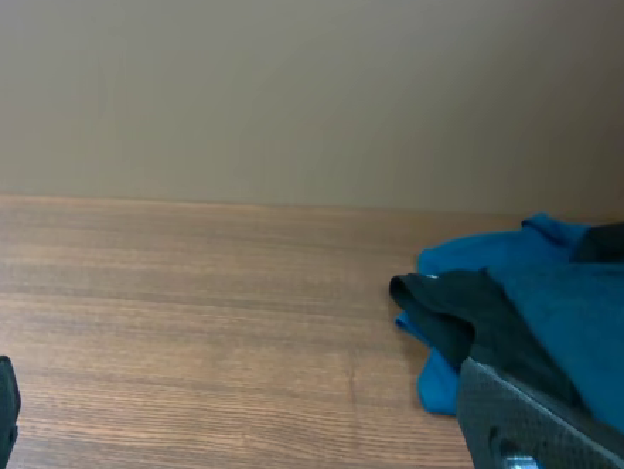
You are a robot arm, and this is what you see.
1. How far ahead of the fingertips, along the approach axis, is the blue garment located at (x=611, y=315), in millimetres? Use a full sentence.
The forward distance from the fingertips along the tool axis to the blue garment located at (x=611, y=315) is 230 millimetres.
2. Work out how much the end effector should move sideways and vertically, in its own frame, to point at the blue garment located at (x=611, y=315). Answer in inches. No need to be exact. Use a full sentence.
To center the blue garment located at (x=611, y=315) on the tool axis, the gripper moves 12 inches to the right and 6 inches down.
